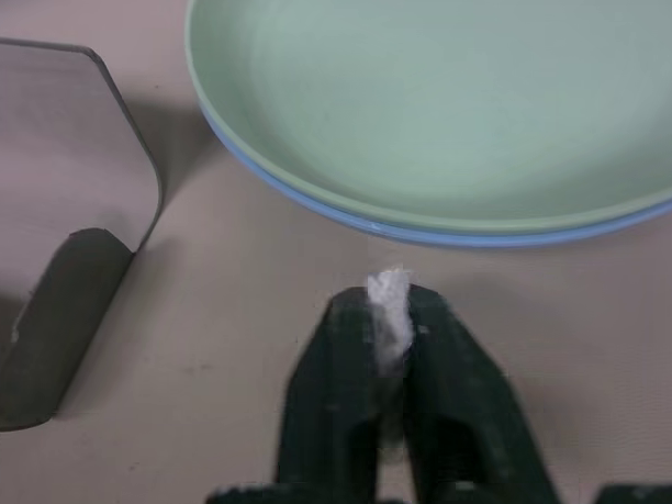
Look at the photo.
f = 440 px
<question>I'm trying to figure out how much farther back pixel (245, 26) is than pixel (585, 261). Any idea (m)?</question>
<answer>0.036 metres</answer>
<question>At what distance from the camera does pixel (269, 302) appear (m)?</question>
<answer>0.135 metres</answer>
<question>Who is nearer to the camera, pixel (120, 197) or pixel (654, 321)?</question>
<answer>Pixel (654, 321)</answer>
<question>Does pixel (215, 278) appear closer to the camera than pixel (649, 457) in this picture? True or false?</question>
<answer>False</answer>
